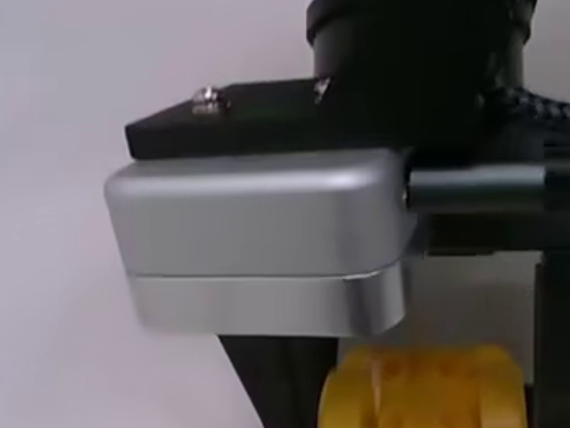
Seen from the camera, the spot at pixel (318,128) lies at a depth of 0.132 meters.
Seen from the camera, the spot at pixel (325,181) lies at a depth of 0.118 meters.
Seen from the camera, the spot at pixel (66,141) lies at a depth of 0.312 meters.
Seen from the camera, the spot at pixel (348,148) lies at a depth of 0.131 meters.
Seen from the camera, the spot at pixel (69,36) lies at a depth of 0.361 meters.
